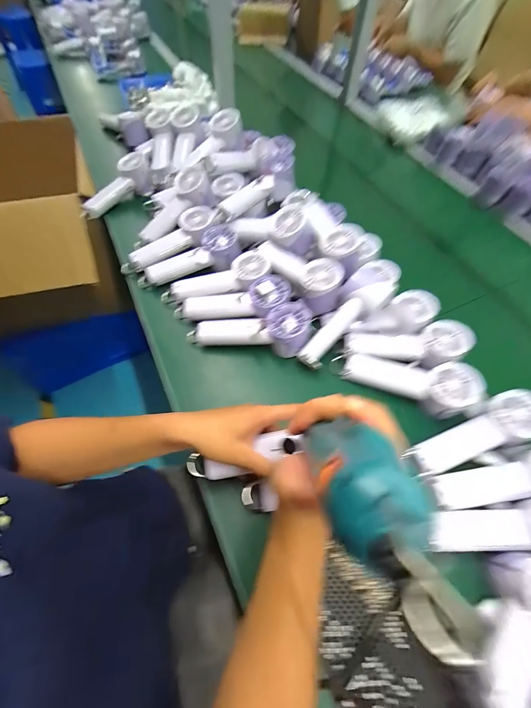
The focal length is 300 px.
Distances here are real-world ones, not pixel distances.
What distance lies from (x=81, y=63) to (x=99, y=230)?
0.941 m

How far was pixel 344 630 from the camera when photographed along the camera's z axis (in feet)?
1.049

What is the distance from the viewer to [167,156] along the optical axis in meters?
0.772

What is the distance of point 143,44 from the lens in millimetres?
1145

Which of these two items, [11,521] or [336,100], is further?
[336,100]

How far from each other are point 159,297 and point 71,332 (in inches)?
35.46

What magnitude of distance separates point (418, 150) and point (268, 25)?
3.640 ft

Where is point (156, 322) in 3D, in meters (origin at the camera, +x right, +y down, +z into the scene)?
(-0.193, -0.055, 0.538)

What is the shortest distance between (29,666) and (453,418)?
526 millimetres

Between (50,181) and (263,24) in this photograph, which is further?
(263,24)

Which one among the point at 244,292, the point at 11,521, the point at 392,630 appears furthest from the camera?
the point at 244,292

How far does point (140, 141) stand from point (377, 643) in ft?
3.488

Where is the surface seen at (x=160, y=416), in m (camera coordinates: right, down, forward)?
(-0.123, 0.073, 0.358)

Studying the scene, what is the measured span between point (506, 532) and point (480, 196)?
0.784 meters

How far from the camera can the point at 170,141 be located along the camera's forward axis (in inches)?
28.67

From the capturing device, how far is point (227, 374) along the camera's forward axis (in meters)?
0.531

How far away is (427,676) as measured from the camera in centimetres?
30.2

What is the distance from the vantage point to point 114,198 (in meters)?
0.681

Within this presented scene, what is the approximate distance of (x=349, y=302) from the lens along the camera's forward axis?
0.466m

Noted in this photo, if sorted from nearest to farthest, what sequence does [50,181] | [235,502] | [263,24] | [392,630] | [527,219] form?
[392,630], [235,502], [527,219], [50,181], [263,24]

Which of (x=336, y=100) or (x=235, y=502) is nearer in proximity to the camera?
(x=235, y=502)

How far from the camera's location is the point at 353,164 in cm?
136.7

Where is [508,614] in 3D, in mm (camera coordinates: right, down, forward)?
(257, 275, 321)
